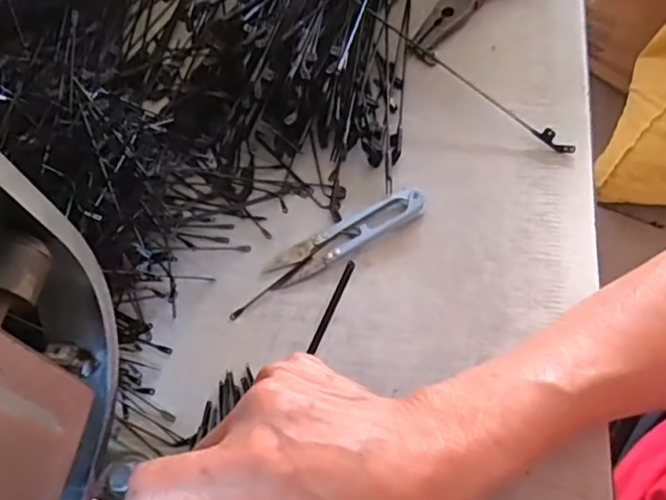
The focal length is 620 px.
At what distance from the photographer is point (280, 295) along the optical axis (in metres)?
0.35

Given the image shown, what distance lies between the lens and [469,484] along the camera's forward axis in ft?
0.76

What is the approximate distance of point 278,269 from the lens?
358 millimetres

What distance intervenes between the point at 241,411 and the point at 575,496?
0.17 meters

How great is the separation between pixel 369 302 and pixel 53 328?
17.3 cm

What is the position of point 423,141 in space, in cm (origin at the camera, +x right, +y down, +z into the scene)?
(5.8, -7.0, 39.4)

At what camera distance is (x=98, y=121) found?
13.47 inches

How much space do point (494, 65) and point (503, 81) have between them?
0.62 inches

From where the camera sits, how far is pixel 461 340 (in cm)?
33.0

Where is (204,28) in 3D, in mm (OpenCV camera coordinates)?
(-82, -142, 394)

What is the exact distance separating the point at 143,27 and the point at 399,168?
0.23m

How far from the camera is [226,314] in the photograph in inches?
13.67

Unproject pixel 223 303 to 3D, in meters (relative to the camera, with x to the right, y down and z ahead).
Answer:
(-0.062, 0.030, 0.351)

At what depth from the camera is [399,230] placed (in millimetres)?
363

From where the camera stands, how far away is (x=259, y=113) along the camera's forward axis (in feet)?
1.23

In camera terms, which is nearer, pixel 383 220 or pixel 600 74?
pixel 383 220

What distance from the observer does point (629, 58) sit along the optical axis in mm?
1262

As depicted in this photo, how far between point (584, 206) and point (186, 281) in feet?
0.77

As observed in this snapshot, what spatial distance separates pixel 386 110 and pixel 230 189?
11.4 centimetres

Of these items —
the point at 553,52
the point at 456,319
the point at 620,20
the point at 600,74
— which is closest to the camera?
the point at 456,319

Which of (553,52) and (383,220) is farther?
(553,52)

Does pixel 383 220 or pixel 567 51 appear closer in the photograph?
pixel 383 220

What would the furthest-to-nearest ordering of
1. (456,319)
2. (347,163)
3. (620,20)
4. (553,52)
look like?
(620,20) > (553,52) > (347,163) > (456,319)
